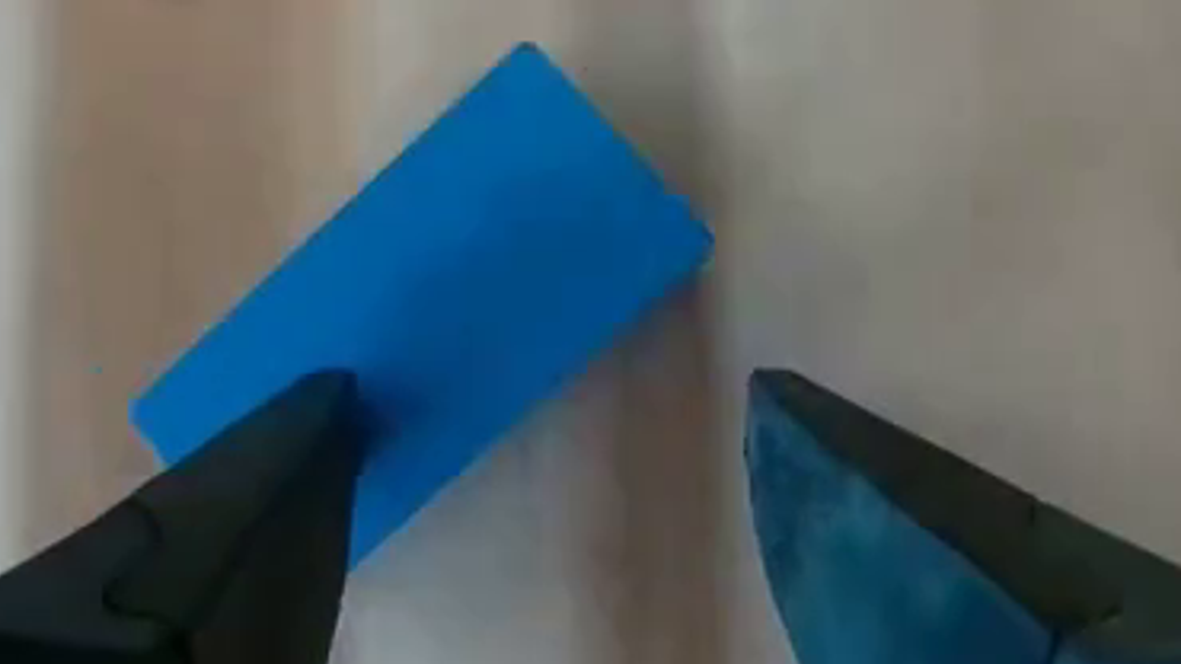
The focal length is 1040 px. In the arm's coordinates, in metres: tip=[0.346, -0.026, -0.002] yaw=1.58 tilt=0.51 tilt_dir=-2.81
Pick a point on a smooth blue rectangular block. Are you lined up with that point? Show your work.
Smooth blue rectangular block: at (499, 253)
Going straight down, the gripper lands at: (569, 419)
Gap right in the picture ≈ -0.006 m
Gap up in the picture ≈ 0.018 m
Picture right, in the arm's axes = (cos(yaw), sin(yaw)) = (cos(1.58), sin(1.58)) = (-0.009, 1.000)
Picture up, in the arm's axes = (-sin(yaw), cos(yaw)) = (-1.000, -0.009)
Move = gap right × picture right + gap up × picture up = -0.006 × (-0.009, 1.000) + 0.018 × (-1.000, -0.009) = (-0.018, -0.006) m
Target = tip + move = (0.346, -0.026) + (-0.018, -0.006) = (0.328, -0.032) m
Distance to move = √((-0.018)² + (-0.006)²) = 0.019 m
Lined up (within 0.02 m)? 0.019 < 0.02, so yes
